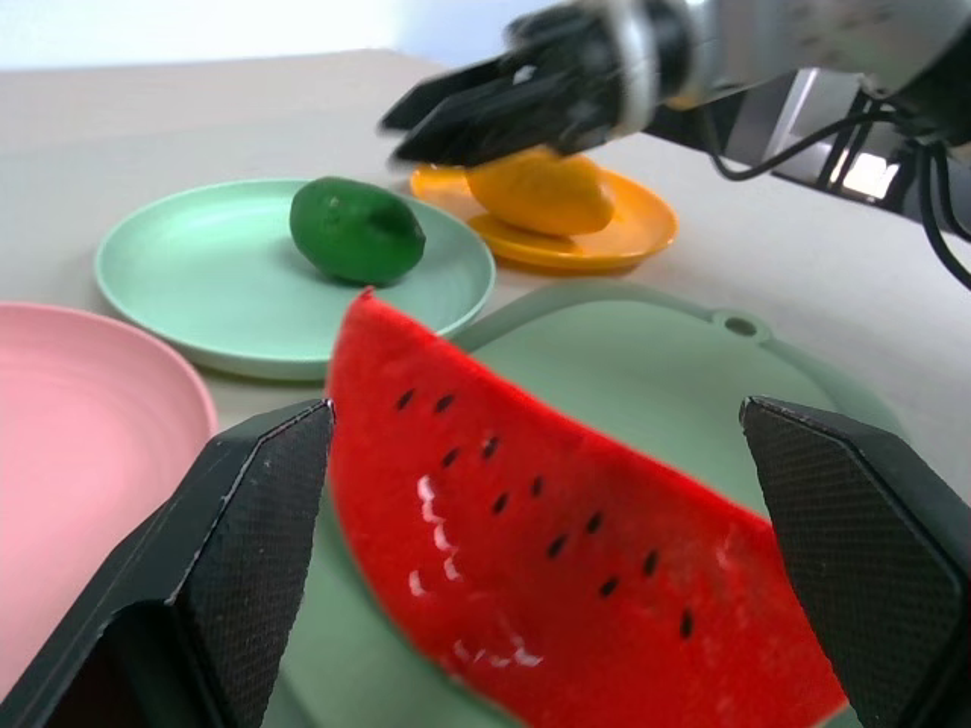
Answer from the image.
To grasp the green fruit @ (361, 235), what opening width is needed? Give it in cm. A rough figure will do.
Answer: 5cm
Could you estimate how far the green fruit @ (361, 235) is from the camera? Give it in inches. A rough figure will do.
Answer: 12in
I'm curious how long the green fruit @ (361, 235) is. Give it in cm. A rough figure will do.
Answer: 7cm
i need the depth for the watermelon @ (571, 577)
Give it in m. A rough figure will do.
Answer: 0.13m
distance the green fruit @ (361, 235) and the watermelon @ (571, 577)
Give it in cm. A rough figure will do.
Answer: 22cm
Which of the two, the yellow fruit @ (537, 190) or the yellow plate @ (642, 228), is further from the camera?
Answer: The yellow plate
